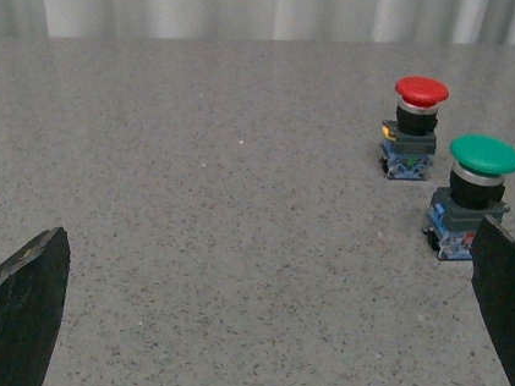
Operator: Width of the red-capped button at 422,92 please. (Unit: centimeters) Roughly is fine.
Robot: Approximately 4 centimeters.
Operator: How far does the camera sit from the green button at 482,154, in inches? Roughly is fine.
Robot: Approximately 11 inches.
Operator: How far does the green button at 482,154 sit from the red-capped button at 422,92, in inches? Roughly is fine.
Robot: Approximately 3 inches.
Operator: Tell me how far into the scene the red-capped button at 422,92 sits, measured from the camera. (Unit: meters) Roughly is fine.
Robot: Approximately 0.35 meters.
